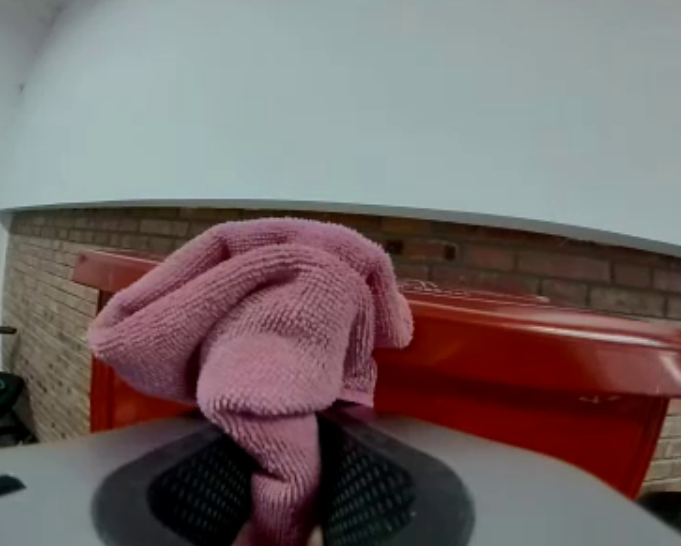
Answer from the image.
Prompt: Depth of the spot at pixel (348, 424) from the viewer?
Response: 0.079 m

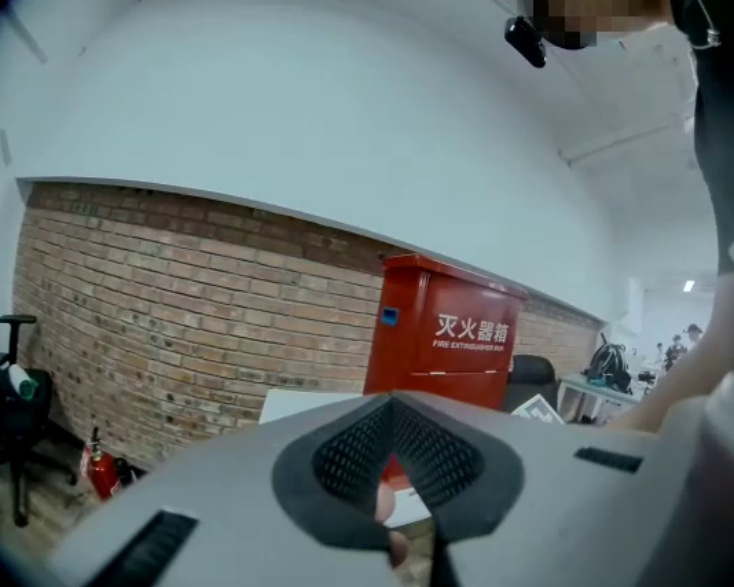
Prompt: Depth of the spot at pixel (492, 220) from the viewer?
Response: 0.949 m

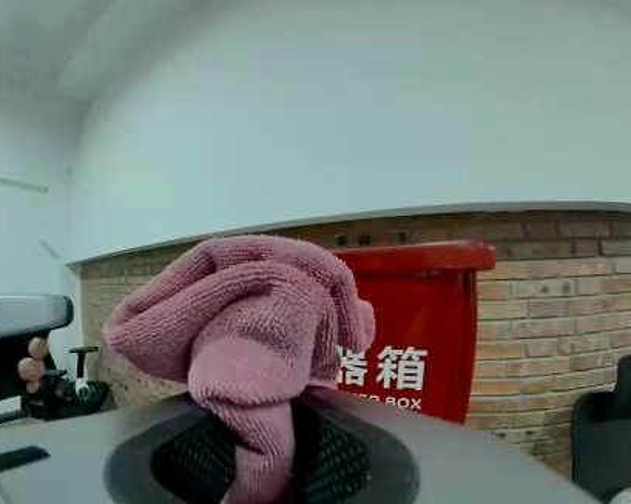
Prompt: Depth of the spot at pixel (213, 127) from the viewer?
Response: 0.875 m

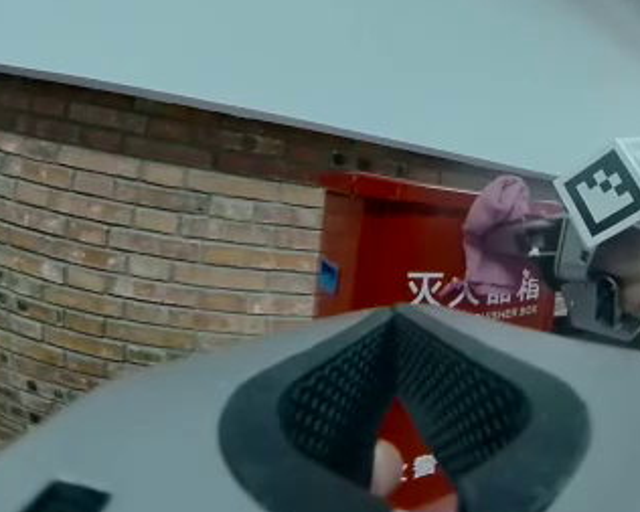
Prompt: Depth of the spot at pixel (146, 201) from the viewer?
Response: 0.749 m

